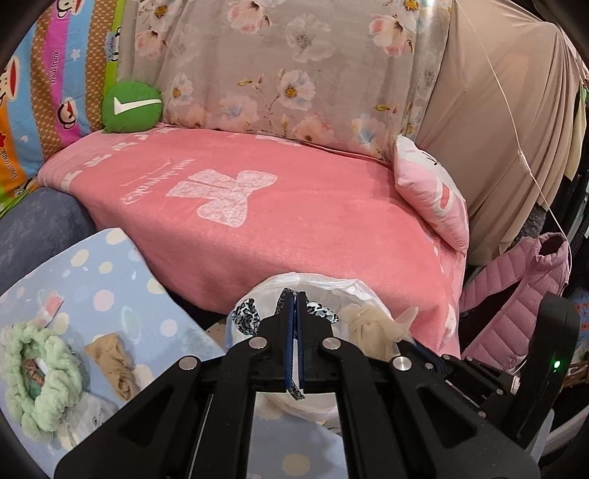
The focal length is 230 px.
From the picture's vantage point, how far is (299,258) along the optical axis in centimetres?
40.4

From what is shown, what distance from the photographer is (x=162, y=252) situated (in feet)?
1.469

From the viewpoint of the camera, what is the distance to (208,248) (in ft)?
1.356

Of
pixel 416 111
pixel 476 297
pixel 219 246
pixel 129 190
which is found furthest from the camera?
pixel 416 111

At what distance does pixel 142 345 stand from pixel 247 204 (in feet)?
1.178

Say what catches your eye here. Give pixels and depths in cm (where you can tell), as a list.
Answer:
- beige mesh pouf [368,325]
- knotted tan stocking [118,363]
- white-lined trash bin [342,286]: 38.3 cm
- blue dotted tablecloth [110,280]: 30.5 cm
- leopard-print ribbon [247,315]: 31.4 cm

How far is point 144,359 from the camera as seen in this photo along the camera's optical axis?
0.229m

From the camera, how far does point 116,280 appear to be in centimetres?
30.9

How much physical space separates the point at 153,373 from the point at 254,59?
1030 mm

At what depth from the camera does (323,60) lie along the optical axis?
2.186 ft

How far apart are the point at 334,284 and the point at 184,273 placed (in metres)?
0.326

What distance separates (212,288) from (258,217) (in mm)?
184

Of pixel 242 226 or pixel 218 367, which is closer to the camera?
pixel 218 367

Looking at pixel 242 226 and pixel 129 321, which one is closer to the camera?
pixel 129 321

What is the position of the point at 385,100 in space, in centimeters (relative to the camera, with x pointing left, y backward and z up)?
(-35.9, -72.3, 54.7)

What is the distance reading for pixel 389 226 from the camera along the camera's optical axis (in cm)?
53.7

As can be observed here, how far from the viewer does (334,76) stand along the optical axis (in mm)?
701

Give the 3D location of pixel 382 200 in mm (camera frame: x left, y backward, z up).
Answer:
(-260, -633, 114)
